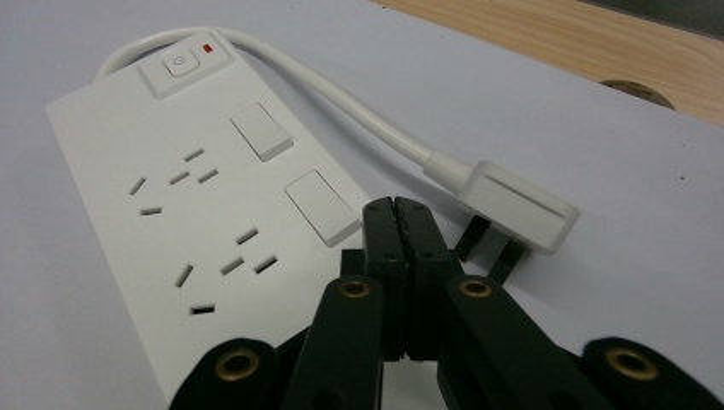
Q: Which horizontal direction does the power strip at x=222, y=200 take toward the plug at x=526, y=210 in this image, right or left?
A: Right.
Q: if the fingers only open to 30 mm, is the plug at x=526, y=210 too wide for them?
A: No.
